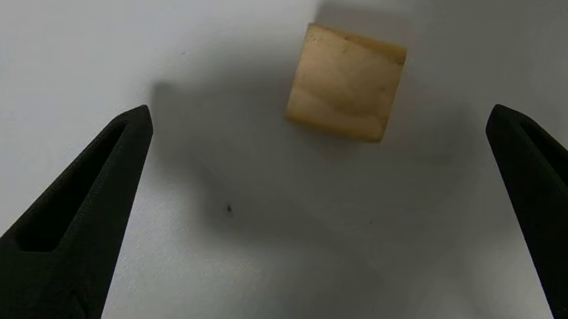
- which is nearer, the small tan wooden cube at (x=345, y=81) or the spot at (x=420, y=295)
- the small tan wooden cube at (x=345, y=81)
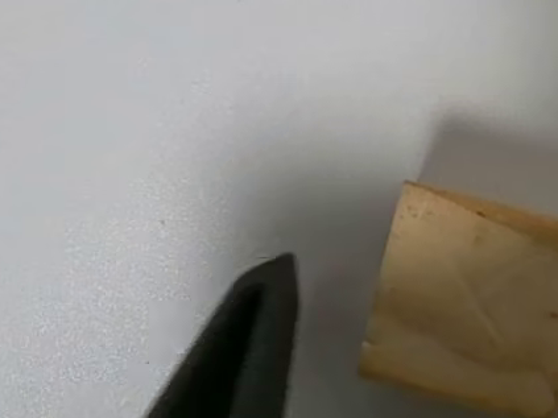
- which is nearer, the spot at (x=554, y=187) or the cube at (x=482, y=298)
- the cube at (x=482, y=298)
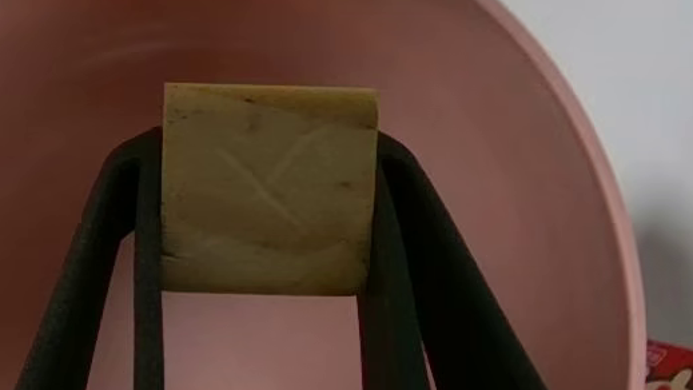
- which is nearer, the spot at (x=75, y=86) or the small light-tan wooden cube at (x=267, y=192)
- the small light-tan wooden cube at (x=267, y=192)
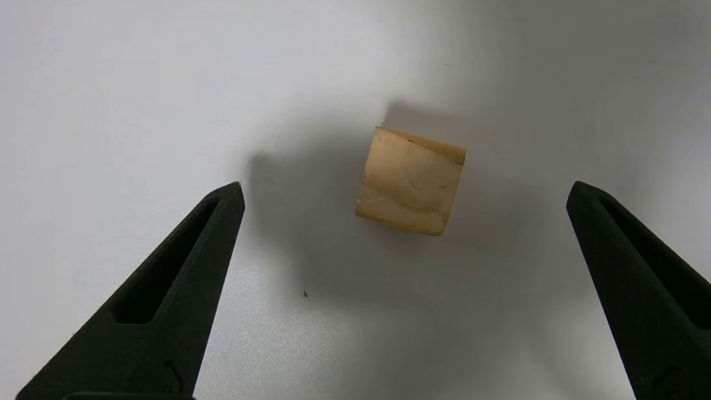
- which is nearer, the spot at (x=275, y=321) or the spot at (x=427, y=216)
- the spot at (x=427, y=216)
